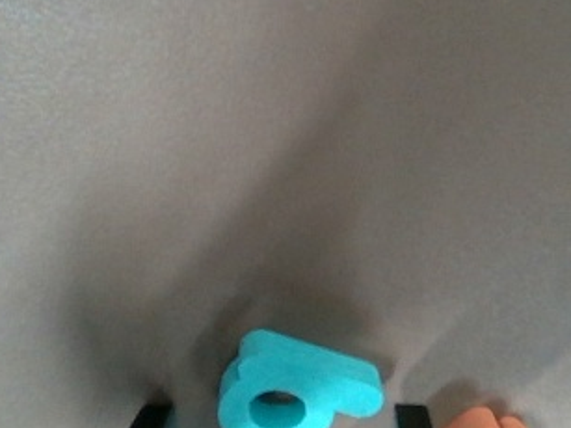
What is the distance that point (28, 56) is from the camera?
4.86 inches

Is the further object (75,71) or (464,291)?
(464,291)

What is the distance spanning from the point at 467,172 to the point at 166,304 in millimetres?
65

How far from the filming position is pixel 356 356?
0.155 meters

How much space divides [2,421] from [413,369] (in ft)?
0.289

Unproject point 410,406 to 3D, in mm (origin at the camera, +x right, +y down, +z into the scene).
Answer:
(26, 40, 152)

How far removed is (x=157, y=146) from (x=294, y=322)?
0.154 ft

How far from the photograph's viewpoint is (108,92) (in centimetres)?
12.7

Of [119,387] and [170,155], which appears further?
[119,387]

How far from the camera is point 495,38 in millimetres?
126

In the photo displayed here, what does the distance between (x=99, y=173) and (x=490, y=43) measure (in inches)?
2.93

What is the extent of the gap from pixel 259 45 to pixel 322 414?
77 millimetres

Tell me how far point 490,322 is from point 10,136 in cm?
10.2

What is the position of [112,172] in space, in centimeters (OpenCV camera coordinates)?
(-3.1, -0.8, 13.3)

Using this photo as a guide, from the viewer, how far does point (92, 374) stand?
15.3 cm

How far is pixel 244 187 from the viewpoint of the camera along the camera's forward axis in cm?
13.6

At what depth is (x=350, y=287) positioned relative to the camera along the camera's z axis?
14.7 cm

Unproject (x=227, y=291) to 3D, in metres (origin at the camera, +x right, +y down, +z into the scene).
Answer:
(-0.011, 0.015, 0.146)

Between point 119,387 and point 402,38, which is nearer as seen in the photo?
point 402,38

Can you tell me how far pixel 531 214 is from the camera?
0.142 m

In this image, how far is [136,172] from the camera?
0.438 ft
